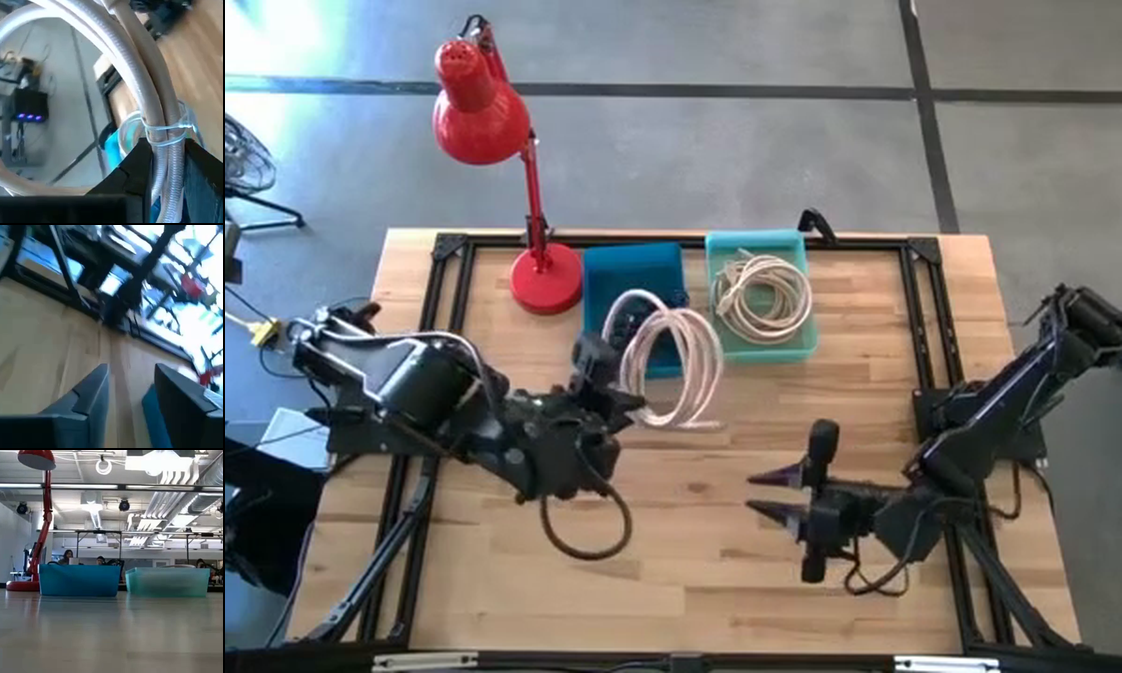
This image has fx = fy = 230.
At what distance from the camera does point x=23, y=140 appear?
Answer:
approximately 3.79 m
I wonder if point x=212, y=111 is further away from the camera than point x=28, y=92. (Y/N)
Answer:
N
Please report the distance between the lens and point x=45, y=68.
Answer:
approximately 4.23 m
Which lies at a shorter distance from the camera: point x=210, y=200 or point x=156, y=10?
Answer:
point x=210, y=200
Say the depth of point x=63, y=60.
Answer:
approximately 3.63 m
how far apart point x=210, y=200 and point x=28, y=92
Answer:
approximately 3.96 m
